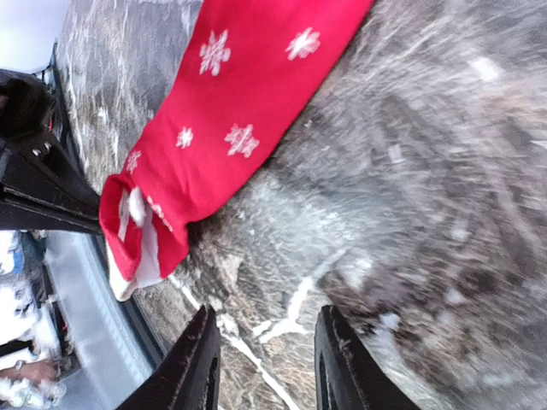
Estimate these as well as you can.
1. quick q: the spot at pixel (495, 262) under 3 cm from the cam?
No.
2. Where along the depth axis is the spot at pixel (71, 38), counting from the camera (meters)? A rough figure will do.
Approx. 0.34 m.
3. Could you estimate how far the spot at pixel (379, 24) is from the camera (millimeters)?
Approx. 81 mm.
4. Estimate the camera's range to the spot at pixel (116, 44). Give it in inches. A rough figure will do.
Approx. 8 in.
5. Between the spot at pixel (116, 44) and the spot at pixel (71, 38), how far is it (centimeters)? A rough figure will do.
Approx. 24 cm.
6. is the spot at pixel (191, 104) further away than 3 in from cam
Yes.
